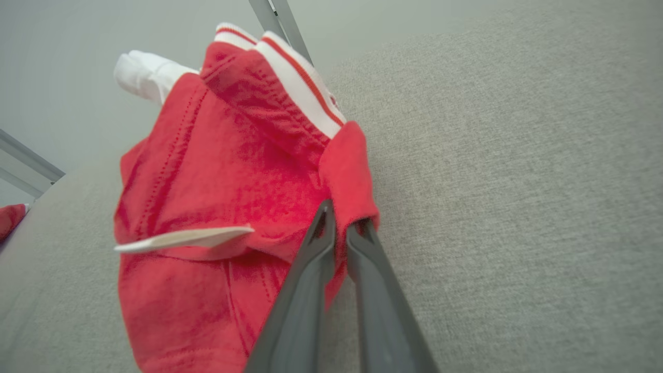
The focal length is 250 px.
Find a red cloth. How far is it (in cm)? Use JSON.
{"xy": [240, 162], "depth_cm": 12.4}
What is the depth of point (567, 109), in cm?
15.0
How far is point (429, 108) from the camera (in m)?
0.193
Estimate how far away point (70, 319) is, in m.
0.191
